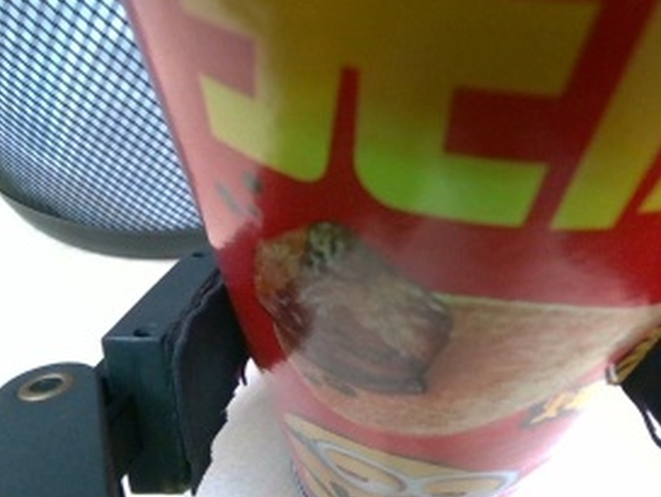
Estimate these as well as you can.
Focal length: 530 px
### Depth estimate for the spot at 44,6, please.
13.5 centimeters

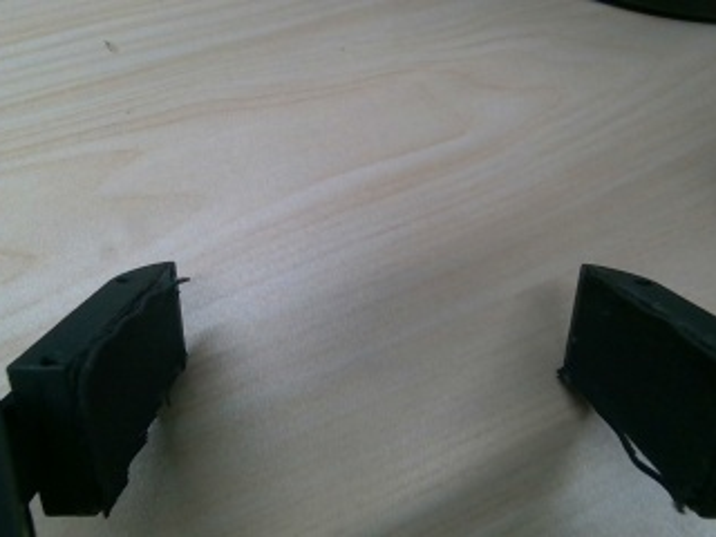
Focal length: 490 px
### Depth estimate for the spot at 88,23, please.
15.2 centimeters

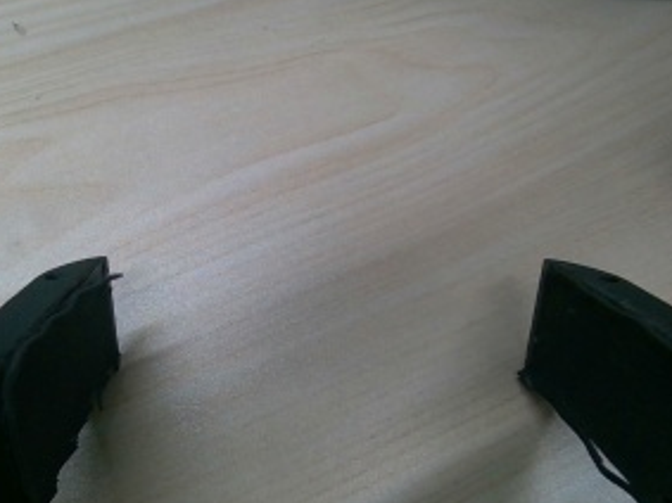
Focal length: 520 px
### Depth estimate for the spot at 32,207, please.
11.4 centimeters

